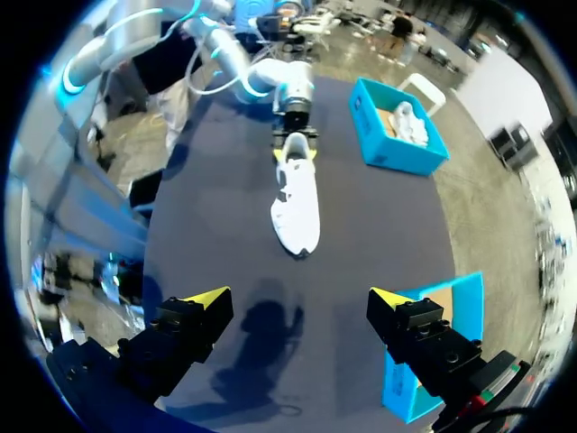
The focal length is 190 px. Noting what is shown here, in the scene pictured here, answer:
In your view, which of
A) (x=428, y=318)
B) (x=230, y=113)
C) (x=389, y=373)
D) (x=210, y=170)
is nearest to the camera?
(x=428, y=318)

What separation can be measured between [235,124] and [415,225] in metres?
0.69

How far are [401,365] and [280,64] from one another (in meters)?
0.89

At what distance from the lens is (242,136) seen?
0.55 m

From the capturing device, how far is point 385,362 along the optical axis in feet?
1.22

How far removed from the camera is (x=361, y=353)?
38.2cm

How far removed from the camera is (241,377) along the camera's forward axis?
12.73 inches

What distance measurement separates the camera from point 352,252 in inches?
18.56

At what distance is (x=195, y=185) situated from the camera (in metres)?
0.47

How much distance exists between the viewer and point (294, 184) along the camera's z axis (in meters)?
0.41

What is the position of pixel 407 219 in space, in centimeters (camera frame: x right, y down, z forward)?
(33.7, -0.7, 53.3)

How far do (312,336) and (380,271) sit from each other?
24.1cm

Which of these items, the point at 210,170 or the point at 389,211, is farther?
the point at 389,211

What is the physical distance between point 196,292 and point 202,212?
0.671ft

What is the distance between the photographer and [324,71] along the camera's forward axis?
7.131 feet

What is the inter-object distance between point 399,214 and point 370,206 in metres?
0.11

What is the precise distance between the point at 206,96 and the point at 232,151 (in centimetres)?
39.0

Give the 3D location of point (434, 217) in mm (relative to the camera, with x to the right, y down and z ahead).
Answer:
(472, -14, 556)

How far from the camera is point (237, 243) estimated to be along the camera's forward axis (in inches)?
17.20

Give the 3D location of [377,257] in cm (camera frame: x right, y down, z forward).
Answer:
(20.4, 9.6, 47.6)

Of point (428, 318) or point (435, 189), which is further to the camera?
point (435, 189)

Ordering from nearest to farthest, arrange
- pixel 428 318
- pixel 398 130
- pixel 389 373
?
pixel 428 318
pixel 389 373
pixel 398 130

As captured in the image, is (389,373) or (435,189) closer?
(389,373)
